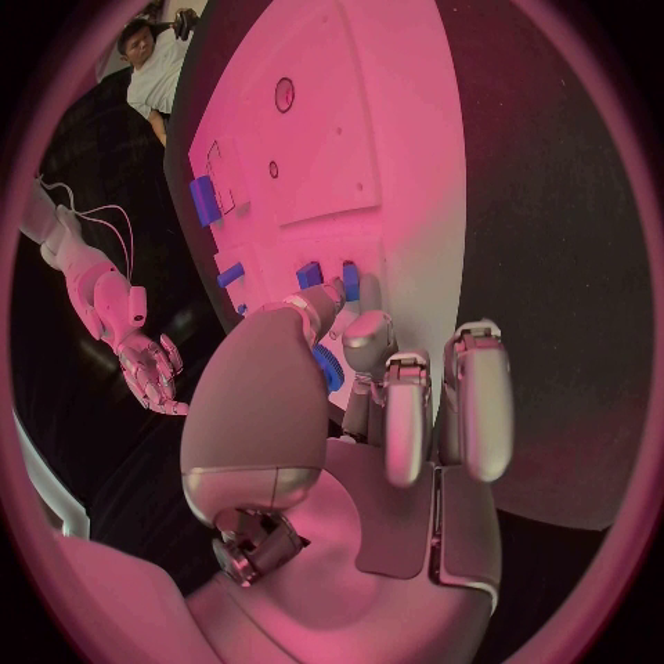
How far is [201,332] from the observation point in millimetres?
1060

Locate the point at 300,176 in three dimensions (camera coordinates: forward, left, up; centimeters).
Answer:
(12.1, 2.5, 9.2)

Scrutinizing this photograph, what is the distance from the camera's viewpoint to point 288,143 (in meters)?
0.111

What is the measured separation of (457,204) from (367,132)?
0.190 ft

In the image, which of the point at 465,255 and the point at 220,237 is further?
the point at 220,237

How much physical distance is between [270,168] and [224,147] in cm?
7.5

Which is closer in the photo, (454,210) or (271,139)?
(454,210)

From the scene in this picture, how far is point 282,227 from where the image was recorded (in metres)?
0.173

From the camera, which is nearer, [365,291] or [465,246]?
[465,246]

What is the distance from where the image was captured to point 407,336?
0.144 metres

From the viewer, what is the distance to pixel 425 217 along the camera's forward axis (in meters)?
0.093

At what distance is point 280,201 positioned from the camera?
0.480ft

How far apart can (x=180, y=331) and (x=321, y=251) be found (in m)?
1.249

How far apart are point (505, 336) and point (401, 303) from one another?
0.249ft

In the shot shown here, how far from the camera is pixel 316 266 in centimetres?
15.3

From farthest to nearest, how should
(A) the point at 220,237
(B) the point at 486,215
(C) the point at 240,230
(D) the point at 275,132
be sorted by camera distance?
(A) the point at 220,237 → (C) the point at 240,230 → (D) the point at 275,132 → (B) the point at 486,215

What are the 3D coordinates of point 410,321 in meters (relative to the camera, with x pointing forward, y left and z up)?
(0.136, -0.056, 0.007)

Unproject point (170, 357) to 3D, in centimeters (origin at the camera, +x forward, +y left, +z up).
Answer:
(25.7, 28.5, -3.5)

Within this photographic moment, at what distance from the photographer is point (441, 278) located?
0.104 m

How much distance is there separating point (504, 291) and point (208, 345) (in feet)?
4.633

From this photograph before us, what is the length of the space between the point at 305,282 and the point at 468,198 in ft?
0.403

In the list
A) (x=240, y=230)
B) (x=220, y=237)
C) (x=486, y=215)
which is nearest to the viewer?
(x=486, y=215)

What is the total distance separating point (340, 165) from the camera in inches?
3.94
